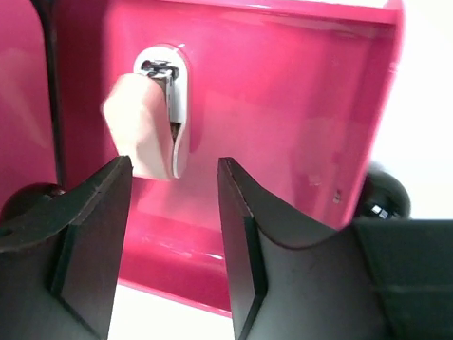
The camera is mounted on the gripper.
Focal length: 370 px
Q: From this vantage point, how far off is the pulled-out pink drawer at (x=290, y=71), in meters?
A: 0.175 meters
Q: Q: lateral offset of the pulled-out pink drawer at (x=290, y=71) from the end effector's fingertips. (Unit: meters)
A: Right by 0.054 meters
